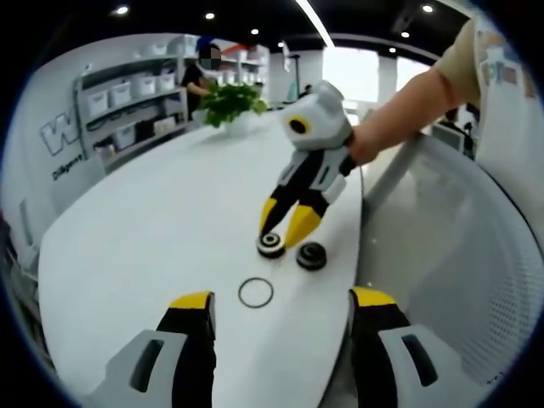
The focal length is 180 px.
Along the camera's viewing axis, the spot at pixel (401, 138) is 23 centimetres out.
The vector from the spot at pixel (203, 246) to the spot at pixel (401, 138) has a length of 38 centimetres.
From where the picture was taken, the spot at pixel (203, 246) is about 28 centimetres away.
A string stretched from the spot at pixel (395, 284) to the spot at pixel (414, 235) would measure 8 centimetres.
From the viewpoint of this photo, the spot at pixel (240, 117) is 78 centimetres away.
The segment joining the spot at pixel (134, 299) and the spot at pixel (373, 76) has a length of 528 centimetres.
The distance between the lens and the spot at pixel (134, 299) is 18 centimetres.
